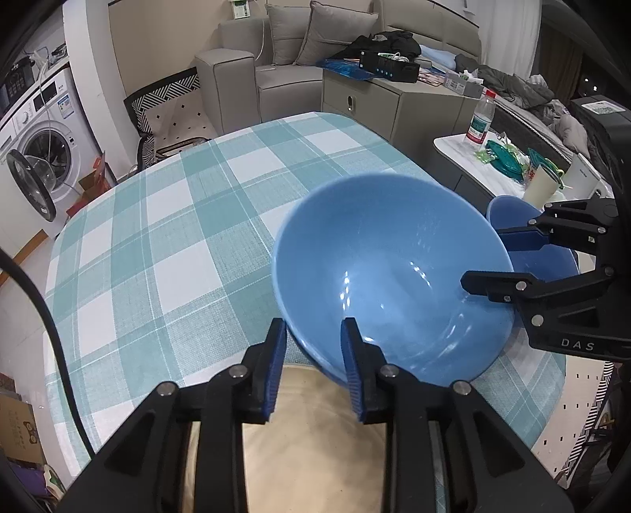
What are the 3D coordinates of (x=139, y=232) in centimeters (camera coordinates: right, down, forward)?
(-24.9, -4.3, 27.9)

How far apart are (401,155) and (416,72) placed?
0.482 meters

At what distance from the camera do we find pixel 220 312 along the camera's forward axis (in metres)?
0.225

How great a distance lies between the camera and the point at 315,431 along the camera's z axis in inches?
6.22

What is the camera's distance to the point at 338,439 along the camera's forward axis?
15.3cm

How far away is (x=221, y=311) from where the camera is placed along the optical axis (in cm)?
22.5

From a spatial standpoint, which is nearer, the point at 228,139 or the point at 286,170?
the point at 286,170

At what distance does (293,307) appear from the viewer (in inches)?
5.37

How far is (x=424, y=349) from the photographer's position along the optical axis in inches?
6.54

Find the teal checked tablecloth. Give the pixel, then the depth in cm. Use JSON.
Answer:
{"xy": [178, 237], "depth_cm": 27.5}

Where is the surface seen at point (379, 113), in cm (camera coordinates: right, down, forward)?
(20.7, -46.7, 63.5)

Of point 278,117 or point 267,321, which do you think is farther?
point 278,117

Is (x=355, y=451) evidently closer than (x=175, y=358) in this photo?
Yes

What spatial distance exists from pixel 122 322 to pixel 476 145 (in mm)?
948

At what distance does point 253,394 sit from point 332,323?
106 millimetres

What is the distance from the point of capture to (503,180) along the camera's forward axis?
532 mm

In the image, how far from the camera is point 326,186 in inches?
6.71

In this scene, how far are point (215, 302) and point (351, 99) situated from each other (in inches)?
31.25
